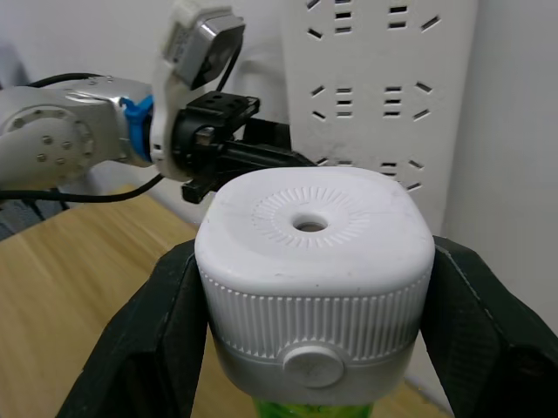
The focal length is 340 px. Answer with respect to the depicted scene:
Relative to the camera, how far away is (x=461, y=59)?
156 mm

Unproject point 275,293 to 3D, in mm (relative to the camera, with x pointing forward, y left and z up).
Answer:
(66, 0, -16)

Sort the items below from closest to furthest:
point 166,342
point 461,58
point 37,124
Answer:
1. point 166,342
2. point 461,58
3. point 37,124

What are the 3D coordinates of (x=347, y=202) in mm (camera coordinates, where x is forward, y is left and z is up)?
(94, -19, 2)

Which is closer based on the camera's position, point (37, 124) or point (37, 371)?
point (37, 124)

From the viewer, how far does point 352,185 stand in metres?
0.10

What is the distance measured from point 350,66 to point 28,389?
41.7 cm

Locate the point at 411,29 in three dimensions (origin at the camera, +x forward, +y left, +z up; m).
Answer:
(0.155, -0.061, 0.083)

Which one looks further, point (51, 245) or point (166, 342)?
point (51, 245)

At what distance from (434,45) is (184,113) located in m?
0.14

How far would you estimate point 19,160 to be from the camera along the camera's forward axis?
194 mm

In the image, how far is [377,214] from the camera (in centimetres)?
8.6

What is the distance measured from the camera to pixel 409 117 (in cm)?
17.6

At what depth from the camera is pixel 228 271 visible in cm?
6.9

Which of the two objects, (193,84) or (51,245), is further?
(51,245)

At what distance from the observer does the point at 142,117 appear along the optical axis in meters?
0.22

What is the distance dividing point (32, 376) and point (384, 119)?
0.41 m

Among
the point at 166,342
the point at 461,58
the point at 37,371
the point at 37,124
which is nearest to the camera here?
the point at 166,342

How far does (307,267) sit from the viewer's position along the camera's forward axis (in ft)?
0.22

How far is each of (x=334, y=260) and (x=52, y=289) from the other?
48.2 centimetres

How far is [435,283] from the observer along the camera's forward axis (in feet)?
0.27

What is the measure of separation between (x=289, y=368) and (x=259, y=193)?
0.154ft
